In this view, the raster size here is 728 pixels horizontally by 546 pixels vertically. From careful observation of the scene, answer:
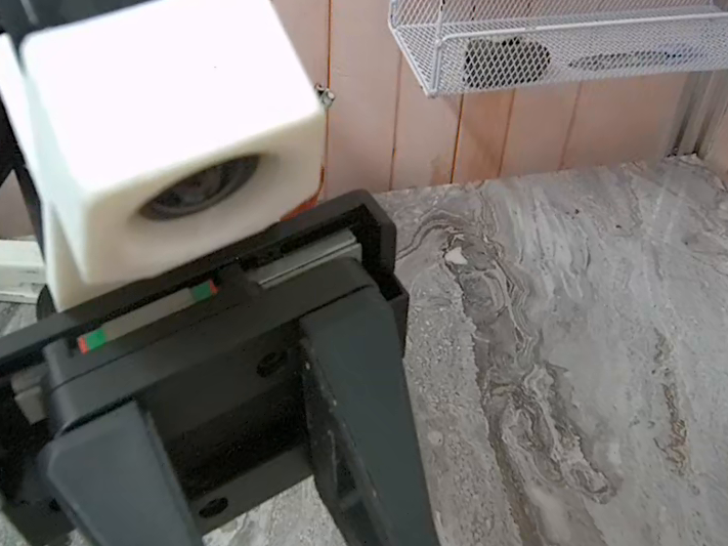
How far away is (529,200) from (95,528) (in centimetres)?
58.3

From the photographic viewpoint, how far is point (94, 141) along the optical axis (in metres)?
0.081

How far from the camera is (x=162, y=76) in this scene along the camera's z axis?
83mm

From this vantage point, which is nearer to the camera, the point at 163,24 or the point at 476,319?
the point at 163,24

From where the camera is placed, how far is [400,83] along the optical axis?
26.44 inches

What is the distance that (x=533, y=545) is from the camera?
1.317 feet

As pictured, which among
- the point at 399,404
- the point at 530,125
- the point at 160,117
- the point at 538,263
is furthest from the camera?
the point at 530,125

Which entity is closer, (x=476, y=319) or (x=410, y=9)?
(x=476, y=319)

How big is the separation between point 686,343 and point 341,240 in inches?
17.29

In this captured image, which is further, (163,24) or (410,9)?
(410,9)

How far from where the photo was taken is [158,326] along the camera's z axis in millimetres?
146

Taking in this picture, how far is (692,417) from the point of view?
1.548 feet

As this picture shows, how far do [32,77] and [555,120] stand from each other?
0.713 m

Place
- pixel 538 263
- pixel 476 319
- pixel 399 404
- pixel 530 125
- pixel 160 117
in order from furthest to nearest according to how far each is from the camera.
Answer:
pixel 530 125 → pixel 538 263 → pixel 476 319 → pixel 399 404 → pixel 160 117

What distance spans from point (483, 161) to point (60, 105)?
0.692m

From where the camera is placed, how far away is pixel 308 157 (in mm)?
92

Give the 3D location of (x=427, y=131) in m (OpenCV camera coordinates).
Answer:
(0.064, -0.139, 0.711)

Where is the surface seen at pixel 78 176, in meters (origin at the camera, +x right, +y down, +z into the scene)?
(-0.033, -0.011, 0.080)

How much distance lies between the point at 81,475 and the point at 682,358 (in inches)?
18.91

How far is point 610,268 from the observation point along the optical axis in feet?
1.925

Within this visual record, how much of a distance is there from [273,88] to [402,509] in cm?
8.6

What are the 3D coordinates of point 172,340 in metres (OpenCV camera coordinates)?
(-0.041, 0.013, 0.145)

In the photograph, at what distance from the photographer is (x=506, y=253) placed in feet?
1.964
